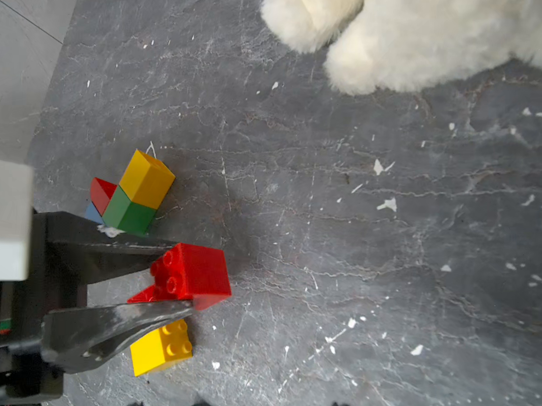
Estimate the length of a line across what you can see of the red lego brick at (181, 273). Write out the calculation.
Actual size ≈ 3.3 cm
Endpoints: (179, 299), (185, 244)
Size in pixels = √((185 − 179)² + (299 − 244)²) = 55 px
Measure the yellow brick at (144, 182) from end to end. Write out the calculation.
Actual size ≈ 4.3 cm
Endpoints: (135, 202), (157, 159)
Size in pixels = √((157 − 135)² + (202 − 159)²) = 48 px
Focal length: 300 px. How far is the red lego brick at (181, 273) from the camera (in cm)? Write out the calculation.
Distance = focal length × actual size / size in pixels = 300 × 3.3 / 55 = 18.0 cm
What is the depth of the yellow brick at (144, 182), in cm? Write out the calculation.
Distance = focal length × actual size / size in pixels = 300 × 4.3 / 48 = 26.9 cm
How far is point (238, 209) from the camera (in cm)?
25.2
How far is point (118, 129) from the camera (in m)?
0.376
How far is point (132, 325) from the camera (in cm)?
16.9
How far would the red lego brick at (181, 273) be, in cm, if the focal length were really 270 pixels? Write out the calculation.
Distance = focal length × actual size / size in pixels = 270 × 3.3 / 55 = 16.2 cm
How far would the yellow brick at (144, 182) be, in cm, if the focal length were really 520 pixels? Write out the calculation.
Distance = focal length × actual size / size in pixels = 520 × 4.3 / 48 = 46.6 cm
